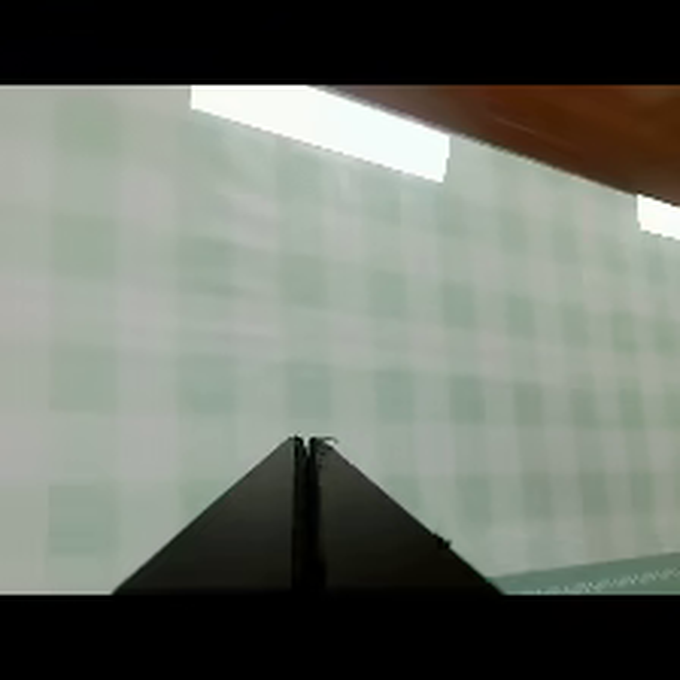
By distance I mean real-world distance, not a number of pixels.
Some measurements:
(1) Work out how far point (156, 481) is from point (487, 377).
Solution: ~30.4 cm
(2) Which is nearest the camera out of point (156, 481) and point (399, 141)?
Solution: point (156, 481)
(3) Which has the larger distance to the camera, point (44, 462) or point (280, 393)?
Solution: point (280, 393)
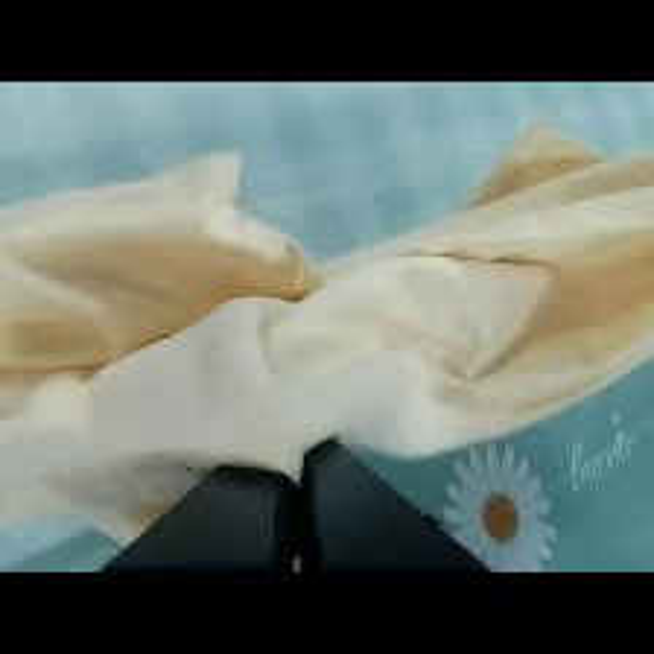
(4) Work out how far point (451, 150) is from point (480, 138).
Solution: ~4.1 cm
(5) Which is nearest the camera out of point (319, 226) and point (480, 138)?
Solution: point (319, 226)
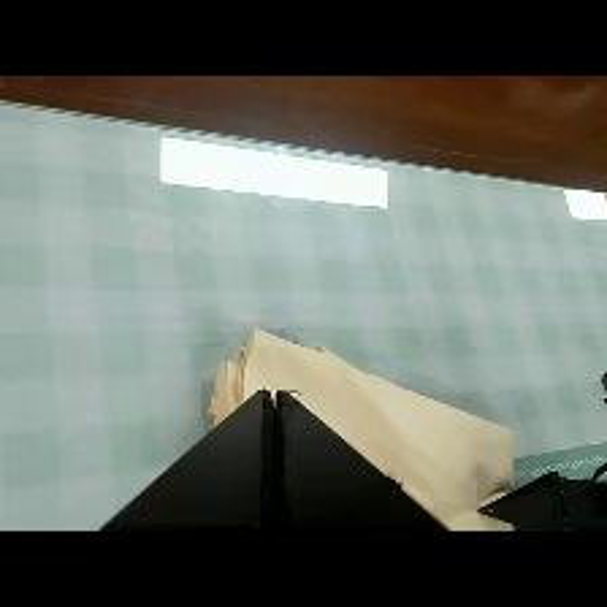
(6) Work out how far point (63, 359) is from point (134, 459).
Solution: ~9.7 cm
(7) Which is nearest the camera out of point (583, 234) and point (250, 228)?
Solution: point (250, 228)
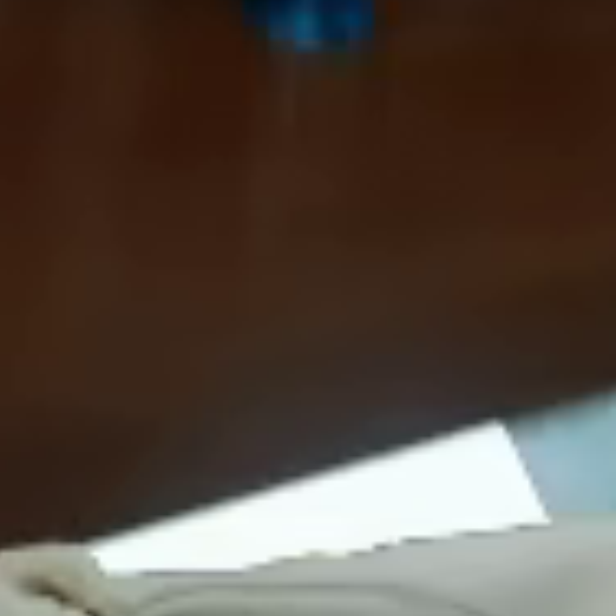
(8) Work out how far point (324, 285) is from point (199, 442).
Solution: ~16.6 cm
(9) Which is nearest the camera out of point (396, 442) and point (534, 95)?
Solution: point (396, 442)
